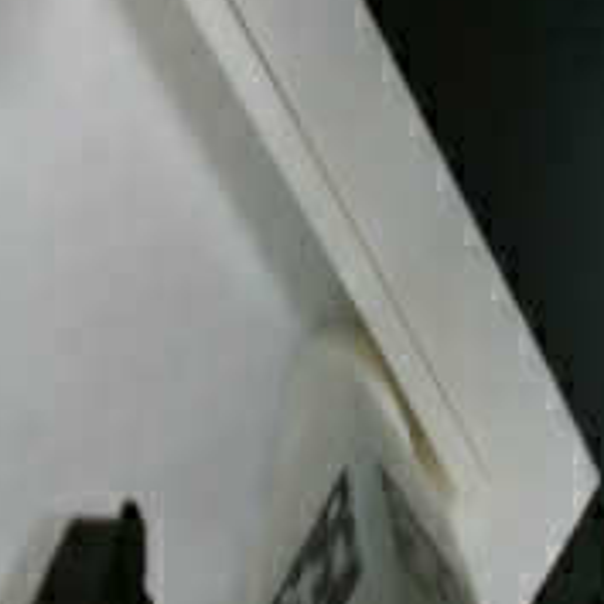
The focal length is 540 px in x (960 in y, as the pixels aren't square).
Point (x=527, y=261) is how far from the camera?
Somewhere near 153 mm.
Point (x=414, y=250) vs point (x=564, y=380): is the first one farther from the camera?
No.
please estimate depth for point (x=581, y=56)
It's roughly 146 mm from the lens.
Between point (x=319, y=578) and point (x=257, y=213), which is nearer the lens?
Point (x=319, y=578) is nearer.
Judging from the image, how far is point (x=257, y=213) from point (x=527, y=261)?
My estimate is 78 mm.
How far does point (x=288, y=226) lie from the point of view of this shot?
Maybe 146 mm.
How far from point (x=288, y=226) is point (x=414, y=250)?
Looks like 38 mm.
